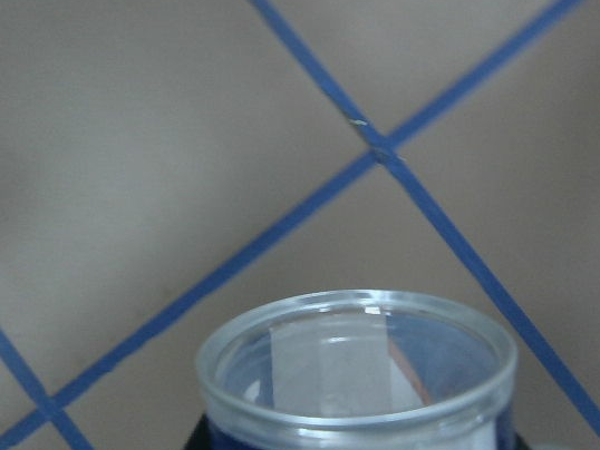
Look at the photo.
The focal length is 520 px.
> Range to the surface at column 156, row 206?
Roughly 29.4 centimeters
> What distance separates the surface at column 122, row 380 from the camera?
Roughly 29.0 centimeters
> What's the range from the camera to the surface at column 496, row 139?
Roughly 29.7 centimeters
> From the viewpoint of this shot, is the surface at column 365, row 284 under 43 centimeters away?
Yes
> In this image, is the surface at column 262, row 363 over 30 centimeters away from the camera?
No
